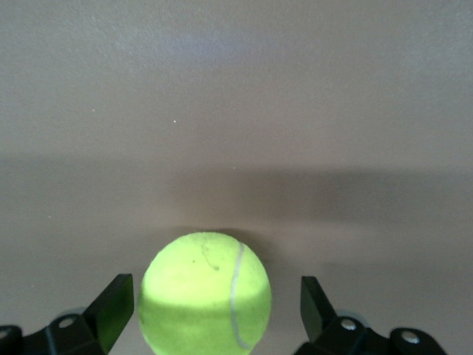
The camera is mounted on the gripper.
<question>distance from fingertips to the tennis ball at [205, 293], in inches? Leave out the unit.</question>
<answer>1.4</answer>
